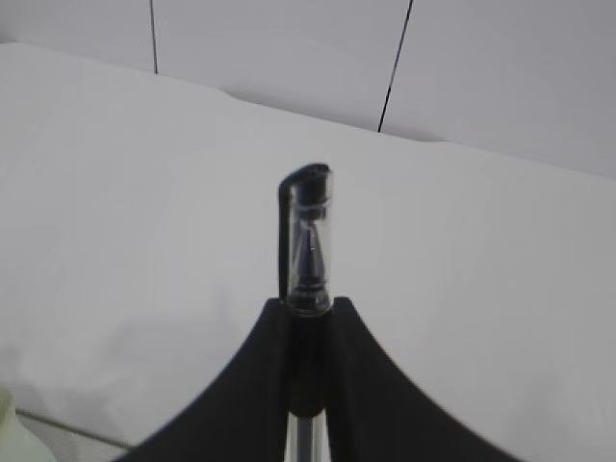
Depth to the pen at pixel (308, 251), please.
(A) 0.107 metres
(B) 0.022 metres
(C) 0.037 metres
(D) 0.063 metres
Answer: (A) 0.107 metres
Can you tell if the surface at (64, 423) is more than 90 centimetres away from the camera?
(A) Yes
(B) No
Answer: (B) No
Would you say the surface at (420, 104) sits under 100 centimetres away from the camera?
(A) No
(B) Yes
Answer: (B) Yes
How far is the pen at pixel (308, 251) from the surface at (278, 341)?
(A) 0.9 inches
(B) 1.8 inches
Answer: (A) 0.9 inches
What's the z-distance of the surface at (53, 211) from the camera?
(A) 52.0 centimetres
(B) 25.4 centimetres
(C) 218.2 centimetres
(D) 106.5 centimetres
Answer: (A) 52.0 centimetres
